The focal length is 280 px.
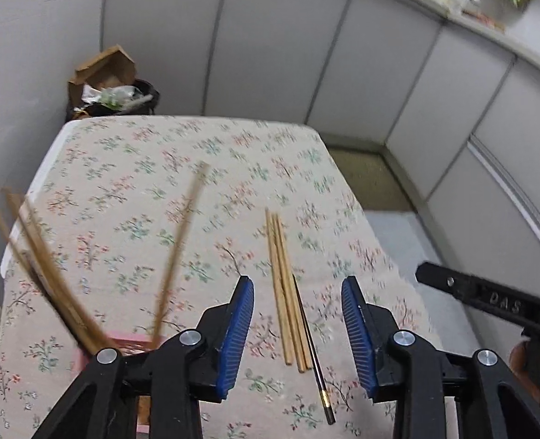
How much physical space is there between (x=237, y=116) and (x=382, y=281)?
2.782 ft

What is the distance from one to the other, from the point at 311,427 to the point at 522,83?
37.29 inches

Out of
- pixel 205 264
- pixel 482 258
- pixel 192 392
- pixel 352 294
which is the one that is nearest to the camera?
pixel 192 392

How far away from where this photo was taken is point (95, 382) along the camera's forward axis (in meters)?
0.059

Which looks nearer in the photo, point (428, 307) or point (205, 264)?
point (205, 264)

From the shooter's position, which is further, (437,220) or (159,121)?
(437,220)

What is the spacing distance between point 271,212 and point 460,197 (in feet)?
2.345

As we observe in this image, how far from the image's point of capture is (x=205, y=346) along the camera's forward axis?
0.264ft

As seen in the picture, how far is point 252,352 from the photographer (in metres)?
0.297

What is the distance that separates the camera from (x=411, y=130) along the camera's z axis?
1029 mm

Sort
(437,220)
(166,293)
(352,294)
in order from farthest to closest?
(437,220) → (166,293) → (352,294)

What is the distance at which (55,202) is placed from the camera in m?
0.351

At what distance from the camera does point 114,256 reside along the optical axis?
0.335 meters

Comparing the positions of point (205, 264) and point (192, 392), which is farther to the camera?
point (205, 264)

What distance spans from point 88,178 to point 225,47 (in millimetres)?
660

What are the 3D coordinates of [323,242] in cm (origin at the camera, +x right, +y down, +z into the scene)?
(8.2, 3.5, 42.9)

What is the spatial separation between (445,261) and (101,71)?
1.287m

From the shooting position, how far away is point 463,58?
0.701 metres

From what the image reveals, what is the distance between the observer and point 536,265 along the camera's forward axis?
0.495m

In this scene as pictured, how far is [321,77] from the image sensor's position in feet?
3.087

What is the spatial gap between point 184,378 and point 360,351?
5.3cm

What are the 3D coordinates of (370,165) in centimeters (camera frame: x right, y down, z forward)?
(44.8, -24.5, 120.7)

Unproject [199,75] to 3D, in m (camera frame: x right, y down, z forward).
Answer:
(-0.255, -0.493, 0.874)
